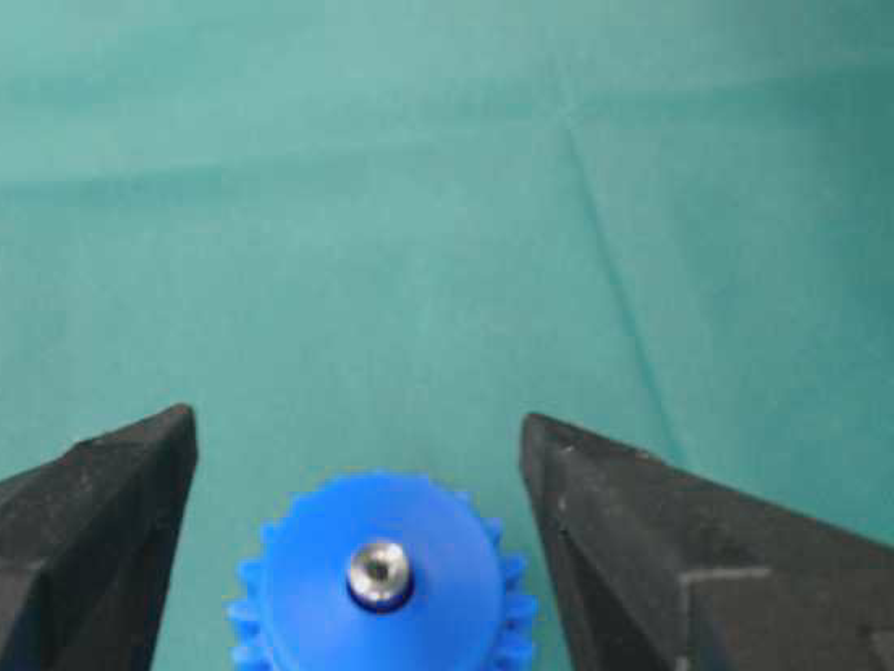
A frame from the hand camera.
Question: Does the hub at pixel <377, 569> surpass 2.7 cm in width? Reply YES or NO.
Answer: NO

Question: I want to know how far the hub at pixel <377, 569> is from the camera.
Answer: About 202 mm

